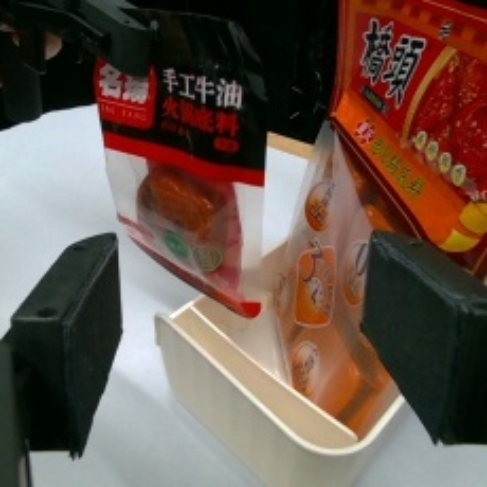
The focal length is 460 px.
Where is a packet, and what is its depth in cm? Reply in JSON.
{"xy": [181, 117], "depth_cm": 21.5}
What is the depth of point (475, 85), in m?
0.180
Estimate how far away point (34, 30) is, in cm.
23.2
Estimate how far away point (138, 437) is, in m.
0.292
